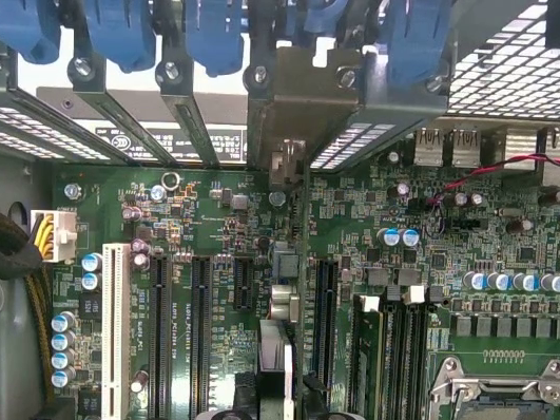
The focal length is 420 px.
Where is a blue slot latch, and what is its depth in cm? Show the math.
Position in the image: (217, 31)
Opposite edges: (185, 38), (241, 37)
Size in the image = sqrt((241 - 185)^2 + (38 - 37)^2) = 56 px
Physical size ≈ 1.1 cm
Depth = focal length * physical size / size in the image = 420 * 1.1 / 56 = 8.3 cm
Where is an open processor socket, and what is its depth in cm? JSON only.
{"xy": [501, 404], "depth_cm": 21.4}
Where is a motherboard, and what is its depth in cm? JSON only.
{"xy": [427, 242], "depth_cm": 20.9}
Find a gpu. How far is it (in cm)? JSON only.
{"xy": [276, 395], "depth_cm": 13.3}
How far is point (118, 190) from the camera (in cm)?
20.4
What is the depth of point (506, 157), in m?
0.182
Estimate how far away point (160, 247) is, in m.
0.205
